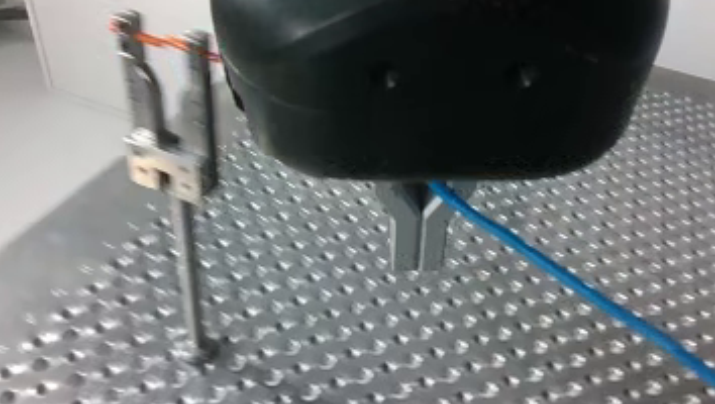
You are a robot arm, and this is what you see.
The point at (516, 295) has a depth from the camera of 36.2 centimetres.
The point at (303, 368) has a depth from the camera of 30.9 centimetres.
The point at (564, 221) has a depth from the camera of 42.6 centimetres.
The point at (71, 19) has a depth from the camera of 154.9 centimetres.
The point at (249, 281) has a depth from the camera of 35.0 centimetres.
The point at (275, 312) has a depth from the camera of 33.7 centimetres.
